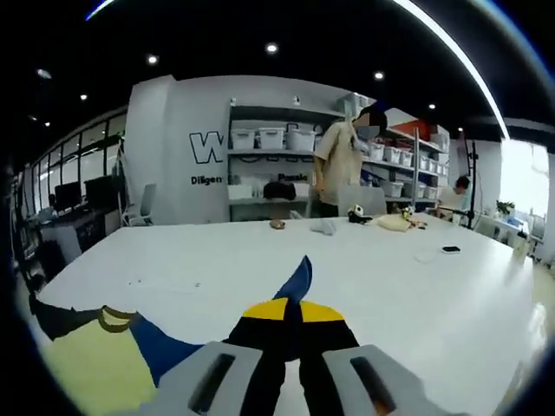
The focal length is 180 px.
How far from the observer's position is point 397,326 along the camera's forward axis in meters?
0.28

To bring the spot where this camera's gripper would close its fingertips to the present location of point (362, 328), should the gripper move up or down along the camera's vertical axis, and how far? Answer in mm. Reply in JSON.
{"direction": "down", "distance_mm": 166}

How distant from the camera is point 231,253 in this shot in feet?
2.04

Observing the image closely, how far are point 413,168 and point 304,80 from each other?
7.535 feet

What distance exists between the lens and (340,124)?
124.6cm

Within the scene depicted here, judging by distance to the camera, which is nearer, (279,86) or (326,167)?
(326,167)

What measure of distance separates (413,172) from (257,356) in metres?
3.71

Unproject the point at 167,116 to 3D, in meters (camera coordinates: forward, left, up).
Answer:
(1.867, 1.675, 1.412)

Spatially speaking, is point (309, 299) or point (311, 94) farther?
point (311, 94)

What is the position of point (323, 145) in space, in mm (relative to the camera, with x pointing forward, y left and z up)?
(1317, -278, 557)

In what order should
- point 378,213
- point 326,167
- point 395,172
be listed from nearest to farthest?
point 378,213 < point 326,167 < point 395,172

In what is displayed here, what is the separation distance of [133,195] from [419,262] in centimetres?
293.7

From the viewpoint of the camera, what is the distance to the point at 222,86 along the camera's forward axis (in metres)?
2.05

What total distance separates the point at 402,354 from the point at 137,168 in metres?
2.87

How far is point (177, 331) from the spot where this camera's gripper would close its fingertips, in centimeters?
31.4

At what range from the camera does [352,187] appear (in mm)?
1203

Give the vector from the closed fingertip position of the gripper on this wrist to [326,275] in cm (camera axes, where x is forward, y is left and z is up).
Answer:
(37.7, -10.1, -11.1)

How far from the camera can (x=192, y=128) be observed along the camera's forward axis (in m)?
2.11

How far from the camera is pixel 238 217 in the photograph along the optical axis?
2439mm

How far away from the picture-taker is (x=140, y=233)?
29.01 inches

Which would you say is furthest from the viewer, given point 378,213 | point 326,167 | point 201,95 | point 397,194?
point 397,194

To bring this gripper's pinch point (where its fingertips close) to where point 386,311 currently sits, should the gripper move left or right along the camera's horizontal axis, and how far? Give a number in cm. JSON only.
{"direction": "right", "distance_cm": 21.3}

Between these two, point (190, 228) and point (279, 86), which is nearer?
point (190, 228)

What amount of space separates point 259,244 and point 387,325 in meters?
0.54

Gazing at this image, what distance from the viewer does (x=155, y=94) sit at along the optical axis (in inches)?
63.05

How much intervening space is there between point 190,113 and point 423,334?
2993 mm

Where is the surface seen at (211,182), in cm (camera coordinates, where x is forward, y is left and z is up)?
(238.2, 107.1, 49.1)
